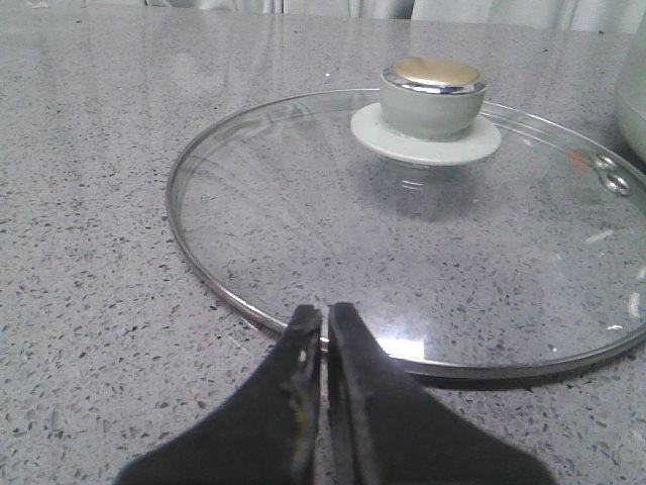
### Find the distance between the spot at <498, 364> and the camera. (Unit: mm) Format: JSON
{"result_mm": 169}

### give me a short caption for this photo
a gripper near the rim of a clear glass lid on a speckled counter.

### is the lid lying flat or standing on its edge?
it's lying flat with its knob facing up.

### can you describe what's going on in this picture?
a round glass lid with a metal rim and a knob on top is resting on a speckled grey countertop. the dark tips of a gripper reach in from the bottom of the view, close to the near edge of the lid. part of another greyish object shows at the right edge.

